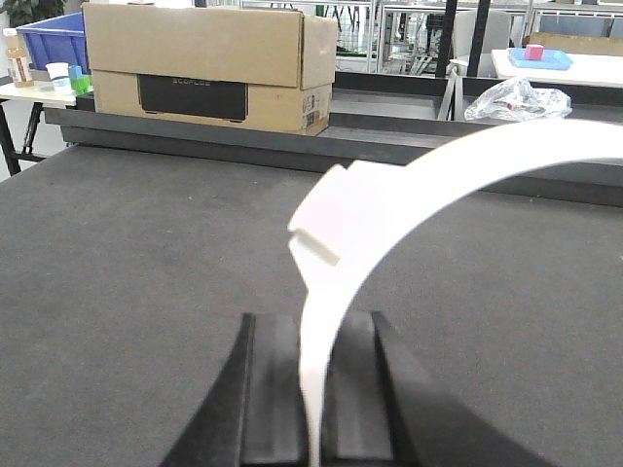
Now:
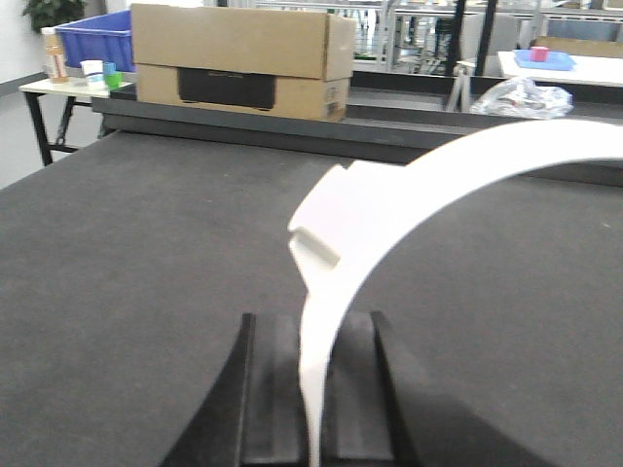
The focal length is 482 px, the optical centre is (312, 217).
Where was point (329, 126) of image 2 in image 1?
[308, 140]
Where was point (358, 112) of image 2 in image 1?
[343, 120]
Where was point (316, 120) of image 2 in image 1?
[294, 133]
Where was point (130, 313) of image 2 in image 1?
[54, 387]
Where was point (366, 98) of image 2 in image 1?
[352, 104]
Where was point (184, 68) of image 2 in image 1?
[145, 75]
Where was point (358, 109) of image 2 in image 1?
[343, 117]
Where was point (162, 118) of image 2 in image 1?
[122, 130]
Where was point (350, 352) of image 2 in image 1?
on the gripper
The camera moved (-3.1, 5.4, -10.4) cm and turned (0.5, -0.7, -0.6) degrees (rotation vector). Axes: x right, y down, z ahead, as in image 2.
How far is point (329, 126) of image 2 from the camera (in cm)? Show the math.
Match in image 1: (308, 140)
Lens distortion: small
Corrected for the turn = (308, 140) rotated by (-0.5, 0.7, 0.6) degrees = (315, 144)
Parallax in y = 144 - 126 = 18 px
Pixels from centre = 144 - 217 = -73 px
Depth = (focal length * move down - pixels from centre * move ahead) / parallax = (482 * 5.4 - (-73) * (-10.4)) / 18 = (2602.8 - 759.2) / 18 = 1843.6 / 18 = 102.4 cm
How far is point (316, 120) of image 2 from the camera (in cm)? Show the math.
Match in image 1: (294, 133)
Lens distortion: small
Corrected for the turn = (294, 133) rotated by (-0.5, 0.7, 0.6) degrees = (301, 137)
Parallax in y = 137 - 120 = 17 px
Pixels from centre = 137 - 217 = -80 px
Depth = (focal length * move down - pixels from centre * move ahead) / parallax = (482 * 5.4 - (-80) * (-10.4)) / 17 = (2602.8 - 832) / 17 = 1770.8 / 17 = 104.2 cm
